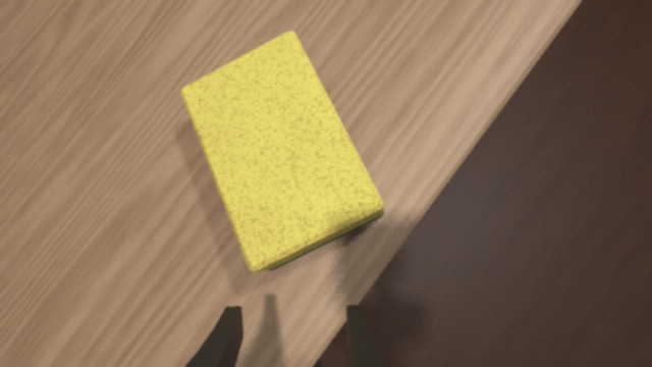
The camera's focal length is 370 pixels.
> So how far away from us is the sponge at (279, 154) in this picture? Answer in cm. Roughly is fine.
16
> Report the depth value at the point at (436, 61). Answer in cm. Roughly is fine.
19
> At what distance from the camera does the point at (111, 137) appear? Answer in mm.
212
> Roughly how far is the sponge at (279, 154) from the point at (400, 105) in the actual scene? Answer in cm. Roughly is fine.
7
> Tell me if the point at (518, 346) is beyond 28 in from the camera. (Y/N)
Y
